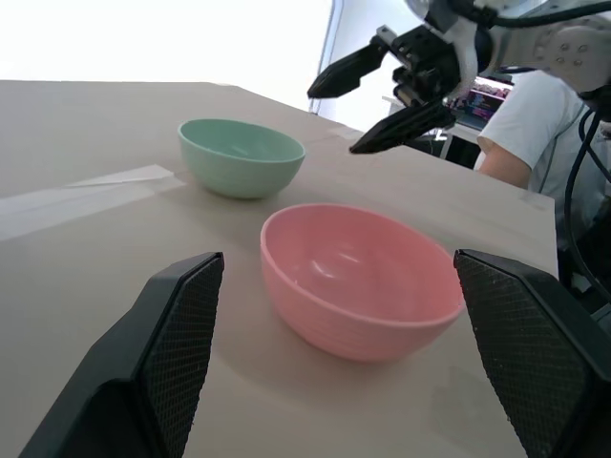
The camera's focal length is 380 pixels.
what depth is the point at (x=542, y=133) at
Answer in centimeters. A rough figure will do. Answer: Its depth is about 82 cm.
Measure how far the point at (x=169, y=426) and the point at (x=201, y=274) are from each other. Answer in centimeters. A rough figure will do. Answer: 3 cm or so.
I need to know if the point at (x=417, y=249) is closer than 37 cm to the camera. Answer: Yes.
